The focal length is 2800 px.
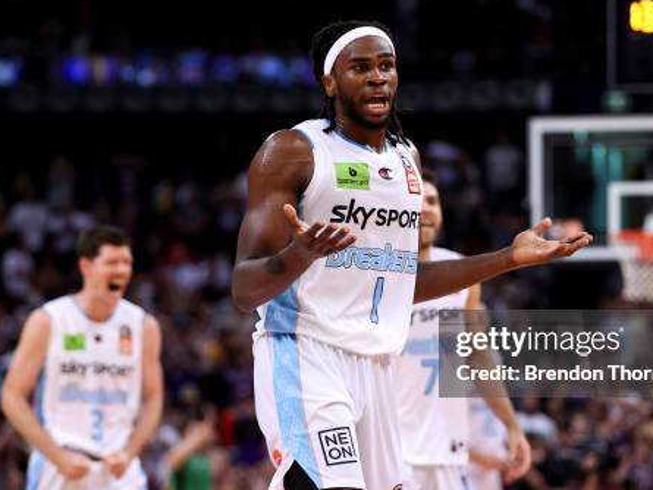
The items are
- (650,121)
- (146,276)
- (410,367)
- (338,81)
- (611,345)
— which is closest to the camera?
(338,81)

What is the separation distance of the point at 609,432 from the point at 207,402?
14.1 ft

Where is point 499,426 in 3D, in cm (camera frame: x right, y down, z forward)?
(145, 152, 2348)

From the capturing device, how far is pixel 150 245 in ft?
129

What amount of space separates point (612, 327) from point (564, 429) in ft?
47.2

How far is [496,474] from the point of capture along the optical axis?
22305 mm

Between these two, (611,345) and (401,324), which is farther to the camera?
(611,345)

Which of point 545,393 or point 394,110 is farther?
point 545,393

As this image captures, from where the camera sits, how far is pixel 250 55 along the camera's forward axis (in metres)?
41.0

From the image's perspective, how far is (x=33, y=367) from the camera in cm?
1612

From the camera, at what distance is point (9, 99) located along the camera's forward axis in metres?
40.9

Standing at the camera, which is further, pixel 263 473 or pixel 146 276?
pixel 146 276

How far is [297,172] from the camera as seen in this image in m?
10.5

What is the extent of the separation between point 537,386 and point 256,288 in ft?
13.5

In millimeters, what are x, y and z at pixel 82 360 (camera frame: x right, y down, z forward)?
(-1431, 677, 16451)

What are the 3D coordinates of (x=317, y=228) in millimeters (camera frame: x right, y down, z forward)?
(-29, -55, 9142)

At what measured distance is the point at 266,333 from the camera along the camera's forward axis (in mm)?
10717

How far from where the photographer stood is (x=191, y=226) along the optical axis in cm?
4026

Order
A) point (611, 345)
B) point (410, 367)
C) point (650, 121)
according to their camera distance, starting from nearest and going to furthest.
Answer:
point (611, 345) → point (410, 367) → point (650, 121)

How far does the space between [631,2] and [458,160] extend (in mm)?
17726

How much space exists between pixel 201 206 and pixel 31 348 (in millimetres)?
25157

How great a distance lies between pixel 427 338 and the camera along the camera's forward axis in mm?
16345

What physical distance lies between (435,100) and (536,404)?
1232 centimetres
